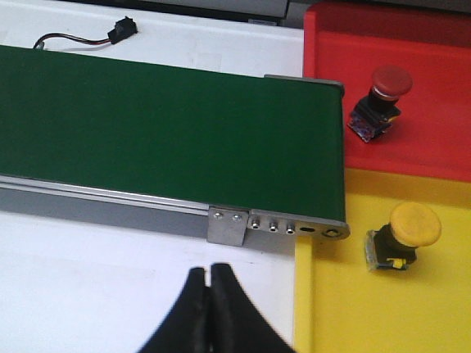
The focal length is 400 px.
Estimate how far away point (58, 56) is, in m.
0.412
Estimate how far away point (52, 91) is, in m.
0.388
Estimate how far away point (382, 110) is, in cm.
40.7
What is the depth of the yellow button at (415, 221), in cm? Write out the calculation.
True span ≈ 3.6 cm
Endpoints: (415, 202), (415, 246)
Apparent span = 246 − 202 = 44 px
Depth = focal length × true span ÷ apparent span = 400 × 3.6 ÷ 44 = 32.7 cm
